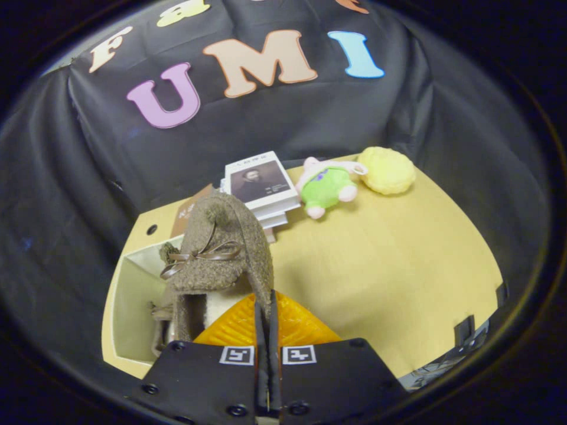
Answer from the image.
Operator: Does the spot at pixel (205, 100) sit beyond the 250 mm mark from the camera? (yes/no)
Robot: yes
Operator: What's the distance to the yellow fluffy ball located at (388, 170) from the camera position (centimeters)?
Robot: 47 cm
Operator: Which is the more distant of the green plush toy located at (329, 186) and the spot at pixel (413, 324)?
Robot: the green plush toy located at (329, 186)
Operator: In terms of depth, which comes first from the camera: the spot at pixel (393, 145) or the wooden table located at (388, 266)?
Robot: the wooden table located at (388, 266)
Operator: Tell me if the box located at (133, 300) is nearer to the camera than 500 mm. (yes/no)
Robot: yes
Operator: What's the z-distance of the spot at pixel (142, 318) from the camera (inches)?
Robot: 10 in
